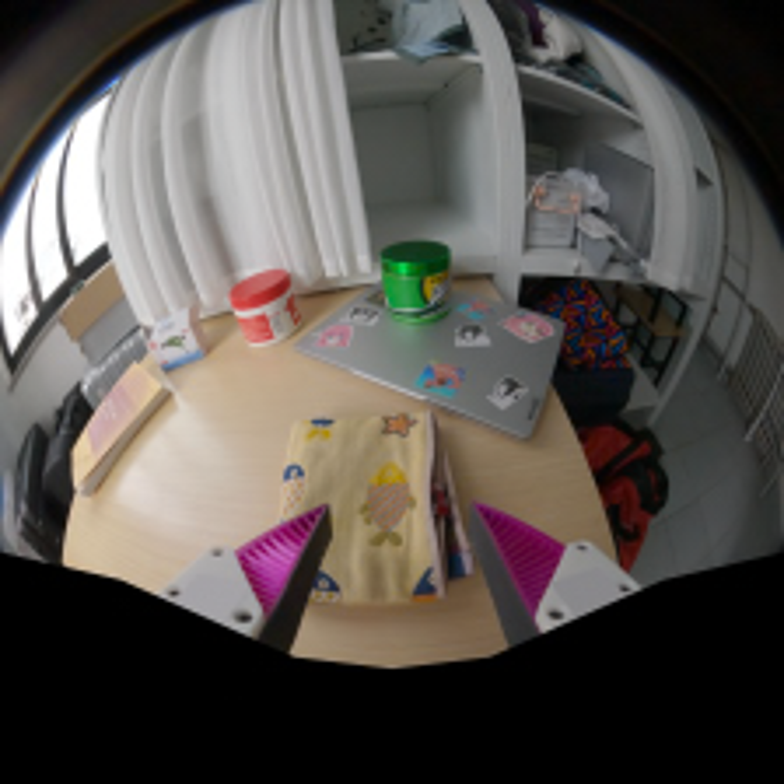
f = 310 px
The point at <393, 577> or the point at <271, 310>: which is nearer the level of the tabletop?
point at <393, 577>
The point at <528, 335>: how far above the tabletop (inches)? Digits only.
0.7
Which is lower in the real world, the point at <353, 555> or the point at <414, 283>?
point at <353, 555>
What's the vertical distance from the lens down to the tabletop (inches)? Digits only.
9.4
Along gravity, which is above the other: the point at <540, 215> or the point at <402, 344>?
point at <540, 215>
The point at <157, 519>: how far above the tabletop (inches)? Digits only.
0.0
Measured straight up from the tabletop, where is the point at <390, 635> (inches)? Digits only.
0.0
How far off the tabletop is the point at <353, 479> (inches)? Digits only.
0.7
